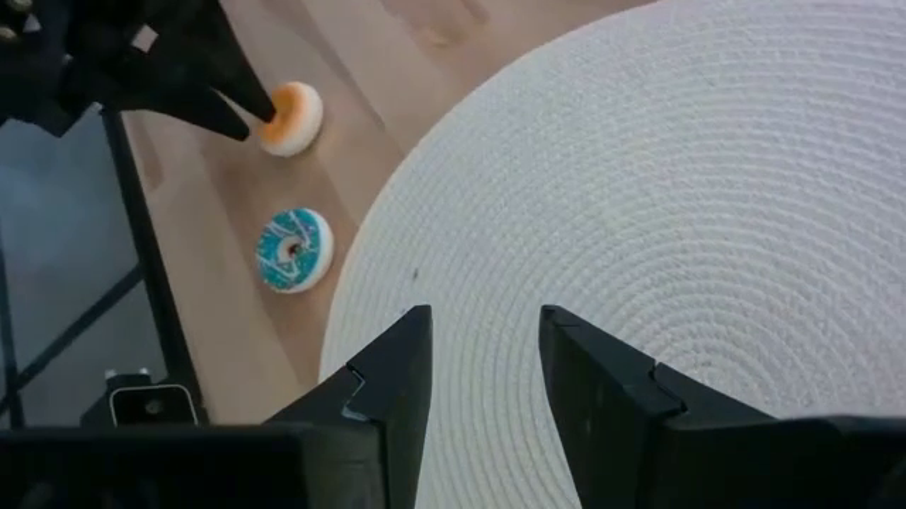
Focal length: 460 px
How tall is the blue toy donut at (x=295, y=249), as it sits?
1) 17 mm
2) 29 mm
1
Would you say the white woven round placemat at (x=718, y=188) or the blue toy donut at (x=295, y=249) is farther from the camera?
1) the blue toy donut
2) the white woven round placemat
1
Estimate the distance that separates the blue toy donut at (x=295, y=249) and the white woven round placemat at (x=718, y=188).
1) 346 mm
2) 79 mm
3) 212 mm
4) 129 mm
3
